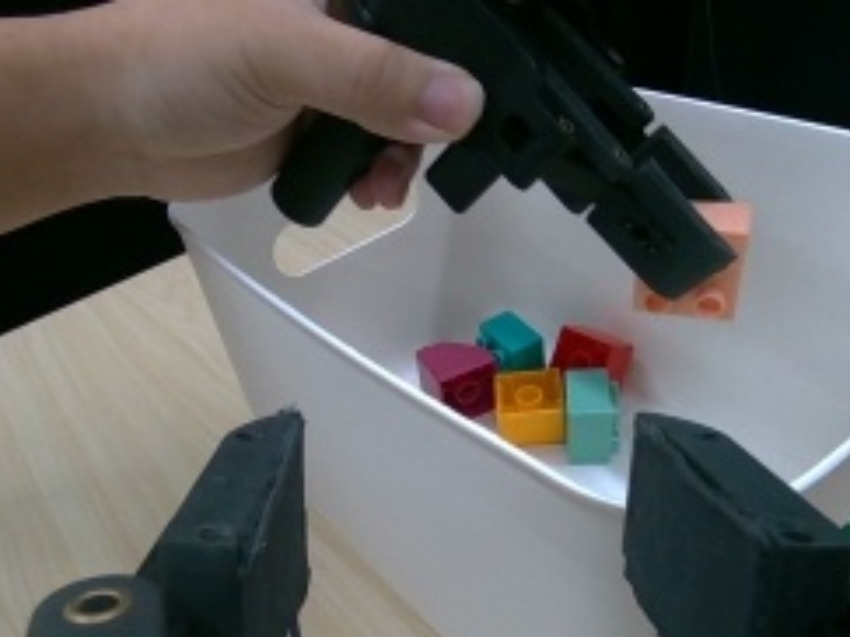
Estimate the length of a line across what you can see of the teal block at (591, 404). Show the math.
True size ~ 4.3 cm
Edges: (591, 369), (591, 463)
Size in pixels = 463 - 369 = 94 px
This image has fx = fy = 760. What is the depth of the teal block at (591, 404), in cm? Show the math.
Depth = focal length * true size / size in pixels = 760 * 4.3 / 94 = 34.8 cm
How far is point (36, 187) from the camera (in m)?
0.246
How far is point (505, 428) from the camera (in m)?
0.355
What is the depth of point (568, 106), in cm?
19.5
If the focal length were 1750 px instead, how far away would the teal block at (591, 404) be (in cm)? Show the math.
Depth = focal length * true size / size in pixels = 1750 * 4.3 / 94 = 80.1 cm
